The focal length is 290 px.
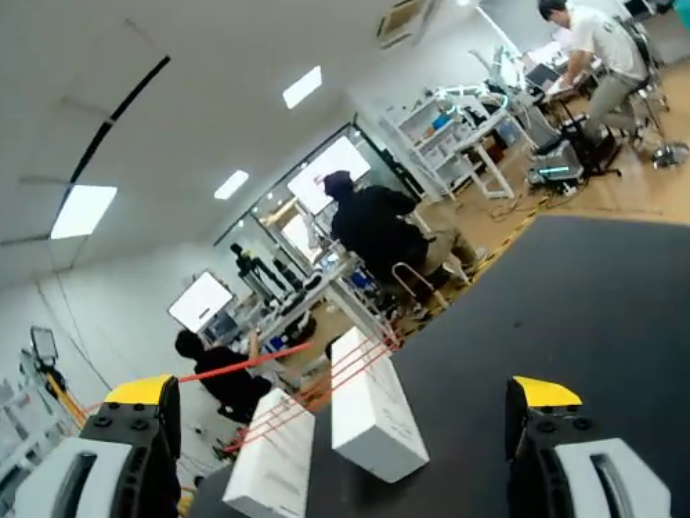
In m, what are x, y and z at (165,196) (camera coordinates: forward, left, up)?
(3.105, 2.258, 0.778)

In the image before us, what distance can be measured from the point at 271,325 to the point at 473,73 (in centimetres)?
526.4

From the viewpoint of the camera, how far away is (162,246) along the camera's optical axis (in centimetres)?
429.5

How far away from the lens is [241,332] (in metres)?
2.585

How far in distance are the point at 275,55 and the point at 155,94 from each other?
4.197 feet

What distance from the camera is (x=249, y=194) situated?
5.138 metres

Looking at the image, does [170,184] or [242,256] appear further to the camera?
[242,256]

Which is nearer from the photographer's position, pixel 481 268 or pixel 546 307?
pixel 546 307

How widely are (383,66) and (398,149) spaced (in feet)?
5.080

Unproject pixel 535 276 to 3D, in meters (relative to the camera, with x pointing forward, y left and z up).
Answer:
(0.417, -0.323, -0.031)

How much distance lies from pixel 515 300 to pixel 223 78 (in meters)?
2.715

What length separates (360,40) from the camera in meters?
3.034

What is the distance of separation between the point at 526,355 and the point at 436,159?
4.646 m

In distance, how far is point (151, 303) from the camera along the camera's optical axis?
3177 mm

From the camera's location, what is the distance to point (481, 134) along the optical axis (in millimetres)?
2553

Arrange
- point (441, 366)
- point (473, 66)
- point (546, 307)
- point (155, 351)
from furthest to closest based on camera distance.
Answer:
point (473, 66) > point (155, 351) > point (441, 366) > point (546, 307)

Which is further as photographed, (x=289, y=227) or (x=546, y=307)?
(x=289, y=227)

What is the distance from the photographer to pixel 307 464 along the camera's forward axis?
429 mm

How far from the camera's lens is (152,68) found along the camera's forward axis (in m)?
1.318

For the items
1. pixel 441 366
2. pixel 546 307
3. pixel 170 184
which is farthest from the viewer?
pixel 170 184

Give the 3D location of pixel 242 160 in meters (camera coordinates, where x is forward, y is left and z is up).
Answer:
(4.161, 1.591, 1.525)

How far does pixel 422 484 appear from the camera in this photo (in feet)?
0.865

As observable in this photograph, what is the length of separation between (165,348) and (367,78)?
5070 millimetres
